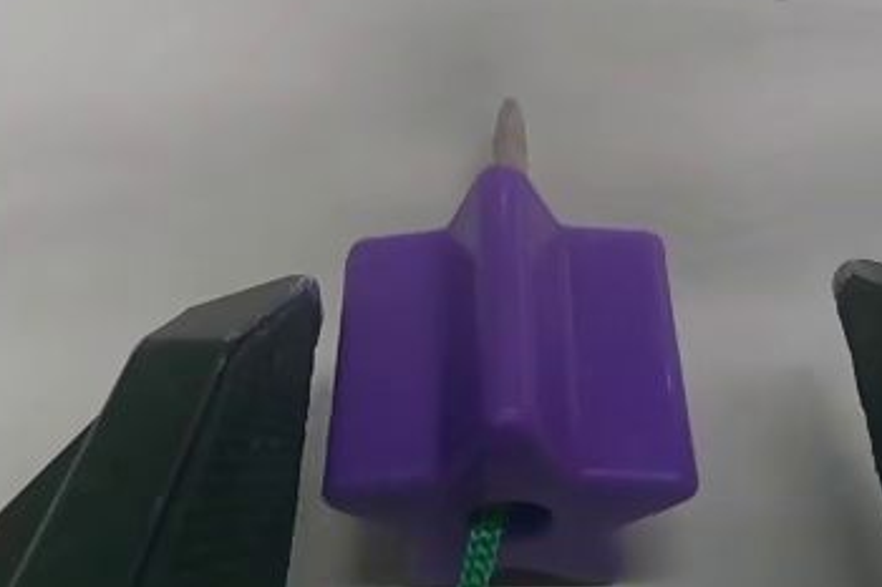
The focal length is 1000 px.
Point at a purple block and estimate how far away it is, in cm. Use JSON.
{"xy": [510, 371], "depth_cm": 7.7}
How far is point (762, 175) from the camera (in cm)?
13.6
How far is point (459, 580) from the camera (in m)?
0.091
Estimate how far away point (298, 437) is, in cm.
8.9
